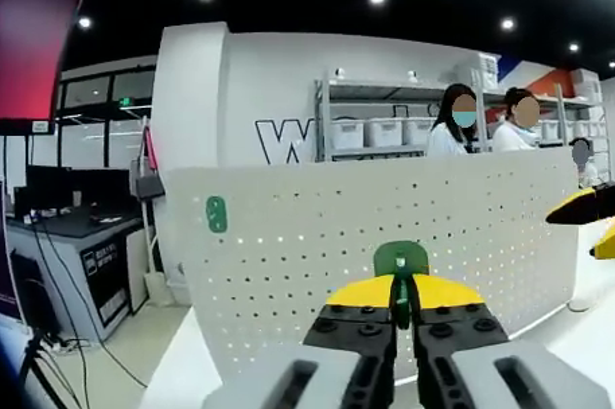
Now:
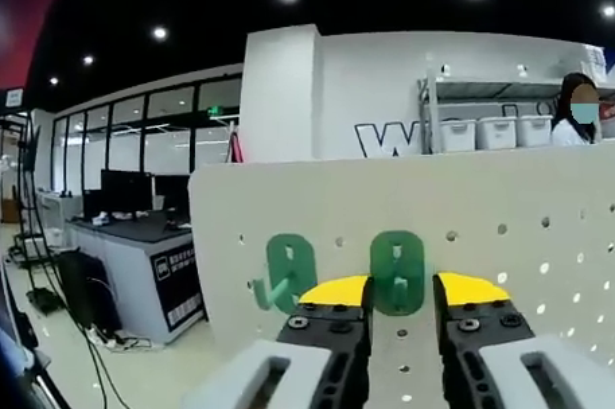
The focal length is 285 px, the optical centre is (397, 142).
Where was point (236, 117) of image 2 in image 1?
[146, 110]
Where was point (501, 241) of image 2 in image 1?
[296, 199]
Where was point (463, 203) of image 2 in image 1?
[280, 182]
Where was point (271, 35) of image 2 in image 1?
[185, 30]
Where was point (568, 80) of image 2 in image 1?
[451, 89]
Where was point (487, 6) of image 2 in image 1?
[387, 14]
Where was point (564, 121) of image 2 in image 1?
[442, 124]
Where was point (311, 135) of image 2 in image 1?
[215, 130]
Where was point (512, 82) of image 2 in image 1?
[401, 86]
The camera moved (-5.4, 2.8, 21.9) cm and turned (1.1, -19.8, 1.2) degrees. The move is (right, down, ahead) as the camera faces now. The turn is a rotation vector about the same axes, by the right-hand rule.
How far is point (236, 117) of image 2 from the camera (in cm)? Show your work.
Same point in image 1: (146, 110)
Lens distortion: too large to triangulate
Depth by eye ≈ 299.1 cm
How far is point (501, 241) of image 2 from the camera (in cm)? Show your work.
Same point in image 1: (296, 199)
Lens distortion: too large to triangulate
Depth by eye ≈ 12.7 cm
